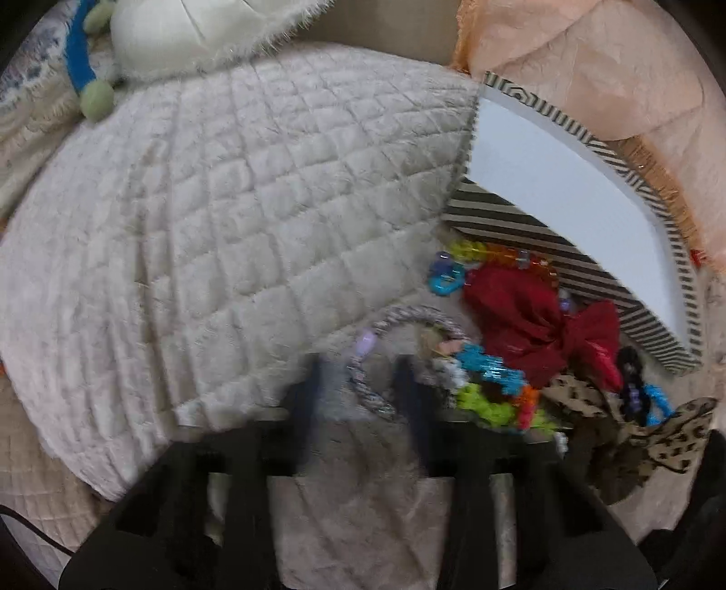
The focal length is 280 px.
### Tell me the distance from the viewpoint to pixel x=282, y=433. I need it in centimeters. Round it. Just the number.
8

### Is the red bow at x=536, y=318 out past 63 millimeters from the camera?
Yes.

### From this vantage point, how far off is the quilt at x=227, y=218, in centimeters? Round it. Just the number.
15

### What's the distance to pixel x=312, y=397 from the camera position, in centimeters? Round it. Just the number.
10

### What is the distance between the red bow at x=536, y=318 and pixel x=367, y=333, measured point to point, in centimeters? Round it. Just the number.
9

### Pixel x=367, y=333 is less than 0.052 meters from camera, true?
No.

